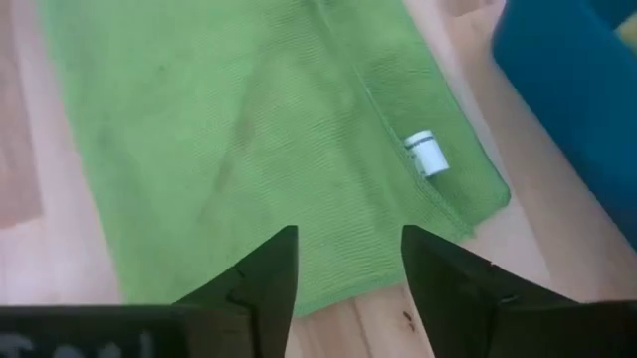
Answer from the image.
Query: If I'm looking through this camera, how far away is the spot at pixel (485, 120)? Report lengths in metres. Leave out the unit.
Result: 0.174
Query: The spot at pixel (549, 171) nearer to the lens than the spot at pixel (1, 102)?
Result: Yes.
Query: What depth does the camera see the spot at pixel (442, 259) at? Report lengths in metres. Leave out the unit.
Result: 0.078
Query: I'd like to know the distance between the spot at pixel (485, 120) and the spot at pixel (549, 171). Report lengths in metres. Leave out the unit.
Result: 0.041
Query: Tell me whether the spot at pixel (140, 145) is closer to the camera than the spot at pixel (266, 280).
Result: No.
Query: Calculate the distance from the spot at pixel (140, 145) to the spot at pixel (266, 280). Report lengths in metres. Leave out the unit.
Result: 0.167
Query: How far away from the viewer does the spot at pixel (70, 89) sit? Report lengths in metres. Leave out the unit.
Result: 0.207
